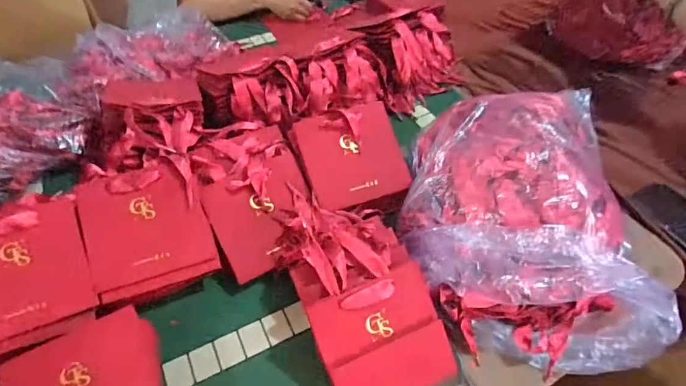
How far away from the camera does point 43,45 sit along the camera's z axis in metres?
0.86

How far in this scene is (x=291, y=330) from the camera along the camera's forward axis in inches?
20.85

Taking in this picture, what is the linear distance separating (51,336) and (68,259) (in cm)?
8.5

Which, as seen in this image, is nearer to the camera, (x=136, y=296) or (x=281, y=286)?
(x=136, y=296)

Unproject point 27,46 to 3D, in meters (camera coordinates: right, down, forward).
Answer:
(-0.632, -0.294, 0.851)

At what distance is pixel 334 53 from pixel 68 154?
459 mm

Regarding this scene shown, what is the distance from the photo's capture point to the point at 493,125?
577 mm

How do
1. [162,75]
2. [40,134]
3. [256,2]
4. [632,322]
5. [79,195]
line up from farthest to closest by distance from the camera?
[256,2] → [162,75] → [40,134] → [79,195] → [632,322]

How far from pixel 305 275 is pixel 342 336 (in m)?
0.08

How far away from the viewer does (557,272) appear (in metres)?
0.47

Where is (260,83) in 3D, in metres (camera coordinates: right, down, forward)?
(-0.135, -0.178, 0.694)

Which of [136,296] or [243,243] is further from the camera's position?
[243,243]

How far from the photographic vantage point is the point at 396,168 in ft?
2.03

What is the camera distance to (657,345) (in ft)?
1.47

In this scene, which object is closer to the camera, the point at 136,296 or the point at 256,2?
the point at 136,296

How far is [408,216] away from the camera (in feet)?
1.77

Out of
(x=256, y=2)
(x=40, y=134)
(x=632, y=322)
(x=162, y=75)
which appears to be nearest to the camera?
(x=632, y=322)

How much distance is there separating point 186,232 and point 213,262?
0.05 meters

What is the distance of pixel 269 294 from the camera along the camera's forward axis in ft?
1.89

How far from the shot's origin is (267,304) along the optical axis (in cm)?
57.6

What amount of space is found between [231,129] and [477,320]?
0.43 meters

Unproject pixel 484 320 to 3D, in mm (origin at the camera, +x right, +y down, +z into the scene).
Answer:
(171, 154, 516)

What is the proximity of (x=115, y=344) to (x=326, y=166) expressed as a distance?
13.16 inches
